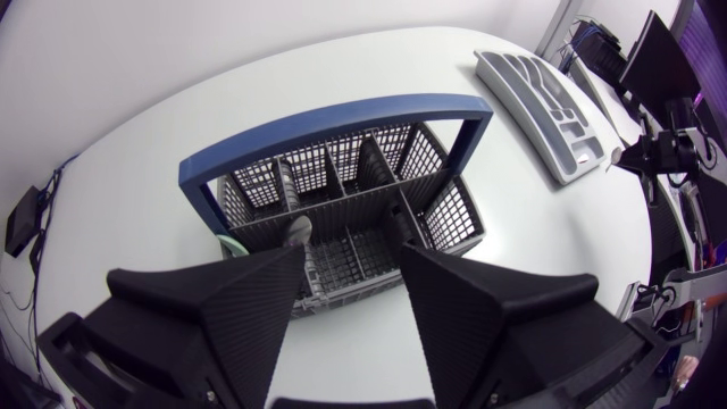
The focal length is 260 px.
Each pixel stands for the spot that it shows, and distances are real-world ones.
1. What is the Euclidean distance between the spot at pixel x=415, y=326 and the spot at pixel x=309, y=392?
Straight line: 14.9cm.
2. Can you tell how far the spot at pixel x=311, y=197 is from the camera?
It's roughly 32.0cm from the lens.
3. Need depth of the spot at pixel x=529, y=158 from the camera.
It's about 41.2cm away.
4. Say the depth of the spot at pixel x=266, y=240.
Depth: 22.2cm.
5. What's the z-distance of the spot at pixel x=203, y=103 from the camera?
The spot at pixel x=203, y=103 sits about 42.6cm away.
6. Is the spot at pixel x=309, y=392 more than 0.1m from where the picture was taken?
Yes
